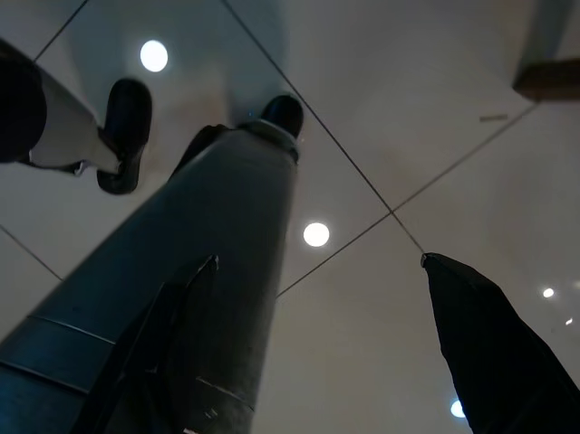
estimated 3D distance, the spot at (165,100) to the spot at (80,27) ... 16 centimeters
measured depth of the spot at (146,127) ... 57 centimeters
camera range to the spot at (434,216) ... 63 centimeters
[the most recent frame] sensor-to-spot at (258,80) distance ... 56 centimeters
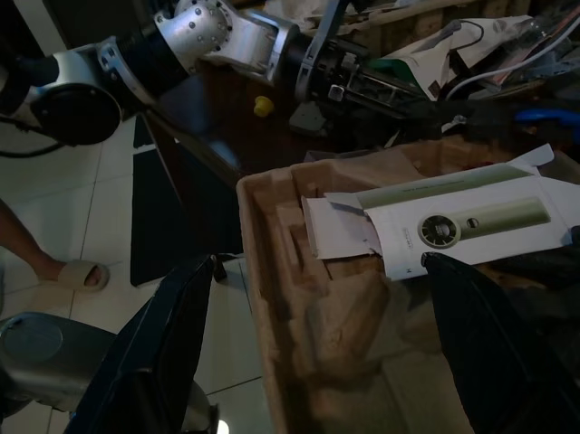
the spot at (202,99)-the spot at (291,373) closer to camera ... the spot at (291,373)
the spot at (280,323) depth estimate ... 23 centimeters
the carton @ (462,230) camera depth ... 22 centimeters
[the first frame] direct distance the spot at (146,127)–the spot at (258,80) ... 19 centimeters
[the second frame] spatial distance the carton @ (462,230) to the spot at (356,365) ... 10 centimeters
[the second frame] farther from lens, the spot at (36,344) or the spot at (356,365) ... the spot at (36,344)
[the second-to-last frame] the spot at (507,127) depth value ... 58 centimeters
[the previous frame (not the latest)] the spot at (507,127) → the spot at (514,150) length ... 4 centimeters
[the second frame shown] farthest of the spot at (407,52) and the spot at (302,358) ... the spot at (407,52)
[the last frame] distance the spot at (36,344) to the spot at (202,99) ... 41 centimeters
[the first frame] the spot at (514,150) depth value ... 59 centimeters
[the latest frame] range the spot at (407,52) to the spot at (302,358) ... 31 centimeters
